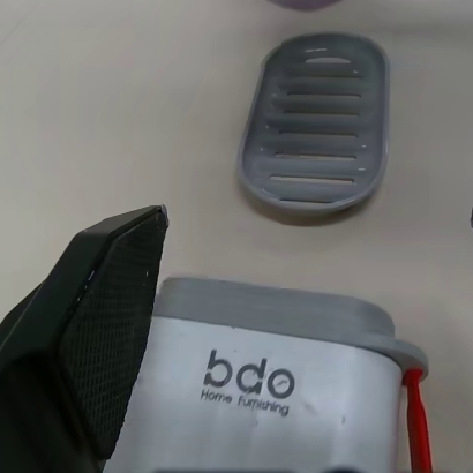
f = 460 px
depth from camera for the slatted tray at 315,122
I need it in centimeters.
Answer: 18.4 centimeters
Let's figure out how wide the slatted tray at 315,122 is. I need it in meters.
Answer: 0.057 meters
